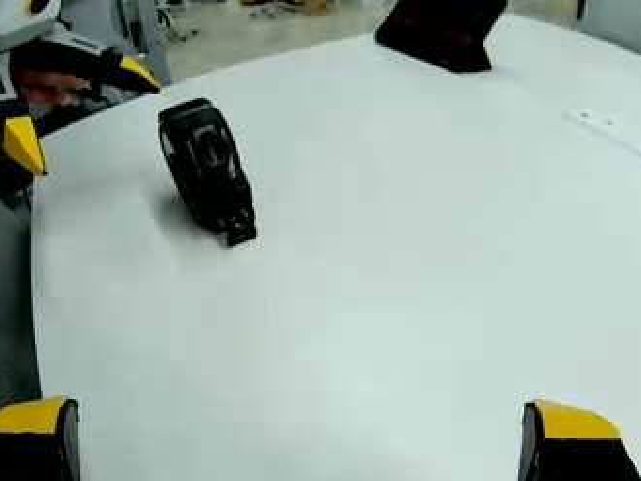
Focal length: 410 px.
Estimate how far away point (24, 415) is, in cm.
8.3
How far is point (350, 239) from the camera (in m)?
0.288
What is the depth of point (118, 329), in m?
0.239
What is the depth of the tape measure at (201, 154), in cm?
30.8
